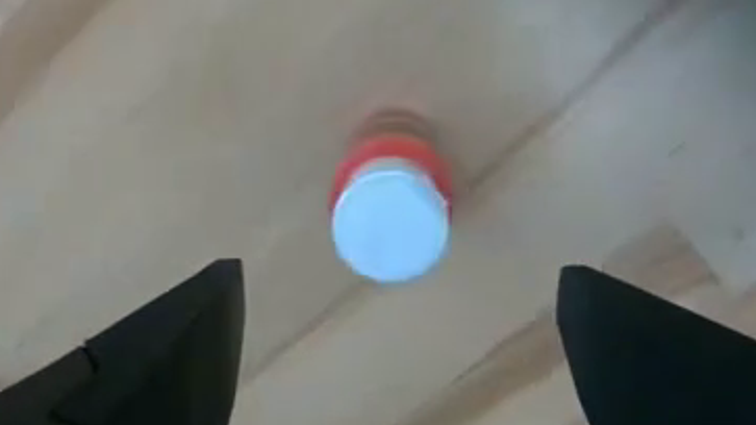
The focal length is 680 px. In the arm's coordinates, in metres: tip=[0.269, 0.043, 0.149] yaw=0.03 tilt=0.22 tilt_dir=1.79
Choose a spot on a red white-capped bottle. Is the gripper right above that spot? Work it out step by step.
Red white-capped bottle: at (392, 217)
Where the gripper would land: (395, 230)
Offset right in the image ~ 0.000 m
Offset up in the image ~ 0.003 m
Image right, in the arm's axes = (cos(yaw), sin(yaw)) = (cos(0.03), sin(0.03)) = (1.000, 0.030)
Image up, in the arm's axes = (-sin(yaw), cos(yaw)) = (-0.030, 1.000)
Move = offset right * image right + offset up * image up = 0.000 * (1.000, 0.030) + 0.003 * (-0.030, 1.000) = (0.000, 0.003) m
New position = tip + move = (0.269, 0.043) + (0.000, 0.003) = (0.269, 0.046) m
Length of the move = sqrt(0.000**2 + 0.003**2) = 0.003 m
Lined up (within 0.02 m)? 0.003 < 0.02, so yes
